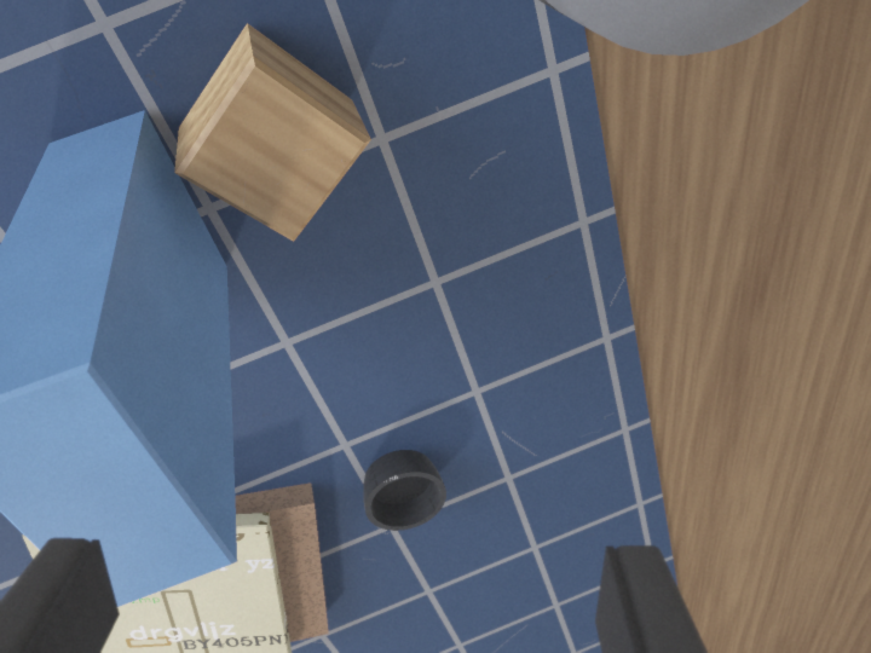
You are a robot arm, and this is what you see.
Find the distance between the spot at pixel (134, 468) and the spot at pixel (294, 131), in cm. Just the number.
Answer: 9.1
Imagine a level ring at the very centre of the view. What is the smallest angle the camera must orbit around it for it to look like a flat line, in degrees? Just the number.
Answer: 52
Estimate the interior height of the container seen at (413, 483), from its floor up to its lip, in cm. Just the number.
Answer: 1.1
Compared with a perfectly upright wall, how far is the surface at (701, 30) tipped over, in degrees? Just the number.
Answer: 33
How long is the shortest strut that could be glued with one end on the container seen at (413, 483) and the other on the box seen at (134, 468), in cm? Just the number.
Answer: 10.2
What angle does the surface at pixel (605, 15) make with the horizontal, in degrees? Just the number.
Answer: 57
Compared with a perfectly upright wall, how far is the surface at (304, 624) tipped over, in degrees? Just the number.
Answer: 90
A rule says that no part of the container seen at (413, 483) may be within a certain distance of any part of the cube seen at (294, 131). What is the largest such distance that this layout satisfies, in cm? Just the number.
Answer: 11.7
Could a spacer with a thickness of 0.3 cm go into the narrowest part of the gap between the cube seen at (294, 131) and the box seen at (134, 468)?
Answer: Yes.
